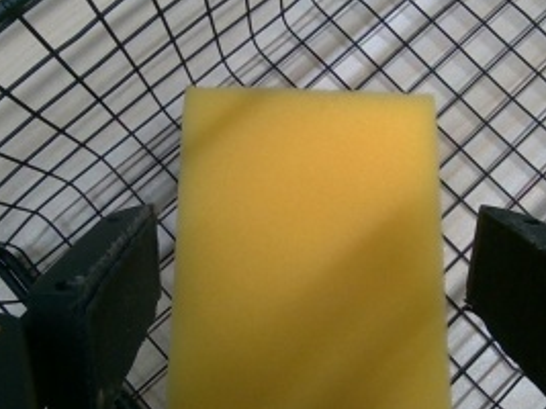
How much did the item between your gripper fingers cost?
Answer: I can't tell from the photo.
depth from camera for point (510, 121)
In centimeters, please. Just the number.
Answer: 15.2
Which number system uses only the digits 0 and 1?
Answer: Binary
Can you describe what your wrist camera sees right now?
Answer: A yellow rectangular block that looks like a sponge is between my two dark gripper fingers. It is in front of a black wire mesh basket, and a pale surface shows through the gaps in the mesh.
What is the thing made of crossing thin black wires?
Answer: It looks like a black wire mesh basket.
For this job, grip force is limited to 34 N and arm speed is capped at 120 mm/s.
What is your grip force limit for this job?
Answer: 34 N
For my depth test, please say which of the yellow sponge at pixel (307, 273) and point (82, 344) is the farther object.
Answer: yellow sponge at pixel (307, 273)
